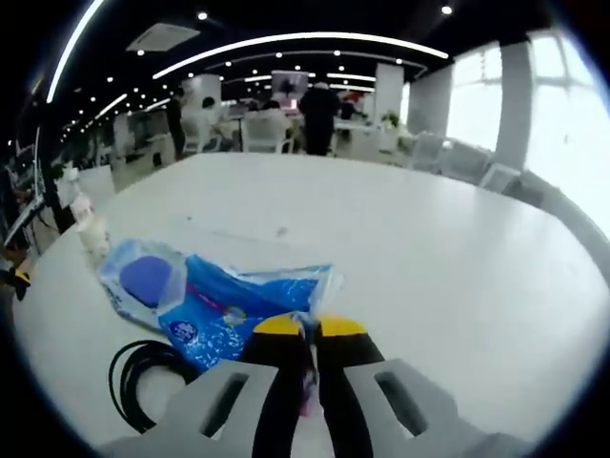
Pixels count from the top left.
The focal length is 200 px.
Prompt: From where the camera sits, does pixel x=182, y=126 lie nearer than pixel x=429, y=200? Answer yes or no.
Response: No

Prompt: How much extra depth does pixel x=406, y=93 have over pixel x=398, y=169?
Response: 149.5 inches

Prompt: What's the camera depth reading for pixel x=371, y=335?
Response: 7.0 inches

Prompt: Estimate how far pixel x=429, y=200 lies from pixel x=406, y=93 in the physical scene.
Response: 241.1 inches

